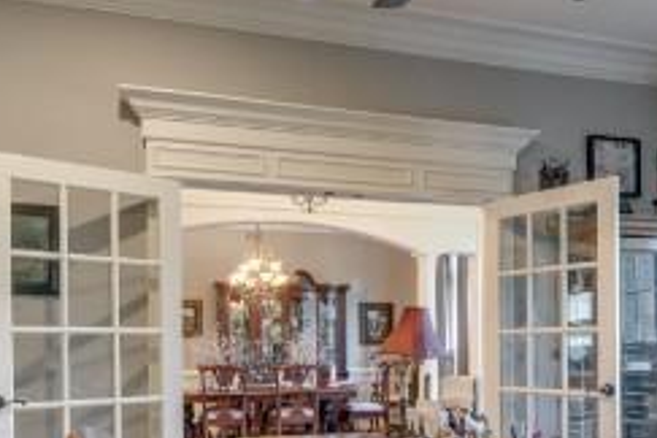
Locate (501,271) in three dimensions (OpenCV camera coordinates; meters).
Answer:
(0.98, 0.30, 4.18)

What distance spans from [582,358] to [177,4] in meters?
2.65

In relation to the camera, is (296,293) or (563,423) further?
(296,293)

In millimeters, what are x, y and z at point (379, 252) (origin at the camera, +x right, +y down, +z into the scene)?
(770, 515, 10796)

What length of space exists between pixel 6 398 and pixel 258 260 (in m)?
5.96

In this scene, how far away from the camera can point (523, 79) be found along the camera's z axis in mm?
4399

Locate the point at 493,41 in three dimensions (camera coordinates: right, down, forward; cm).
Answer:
(93, -95, 429)

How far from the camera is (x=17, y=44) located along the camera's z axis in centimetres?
383

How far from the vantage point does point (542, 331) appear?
3903 millimetres

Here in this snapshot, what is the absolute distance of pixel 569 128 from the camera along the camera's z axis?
14.5 ft

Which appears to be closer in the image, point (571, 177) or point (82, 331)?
point (82, 331)

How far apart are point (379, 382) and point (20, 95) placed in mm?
6542

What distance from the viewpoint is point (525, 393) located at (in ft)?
13.0

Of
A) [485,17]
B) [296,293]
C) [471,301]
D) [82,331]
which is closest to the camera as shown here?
[82,331]

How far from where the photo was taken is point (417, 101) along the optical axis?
13.9 feet

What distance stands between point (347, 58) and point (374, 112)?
0.32 metres

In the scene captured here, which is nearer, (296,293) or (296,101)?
(296,101)

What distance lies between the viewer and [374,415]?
808cm

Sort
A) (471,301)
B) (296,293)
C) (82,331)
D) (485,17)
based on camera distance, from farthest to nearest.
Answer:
(296,293)
(471,301)
(485,17)
(82,331)

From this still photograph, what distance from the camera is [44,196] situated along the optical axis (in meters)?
3.58

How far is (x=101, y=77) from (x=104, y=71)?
0.09 feet

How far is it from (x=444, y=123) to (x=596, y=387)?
1.62m

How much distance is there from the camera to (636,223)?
3.90 m
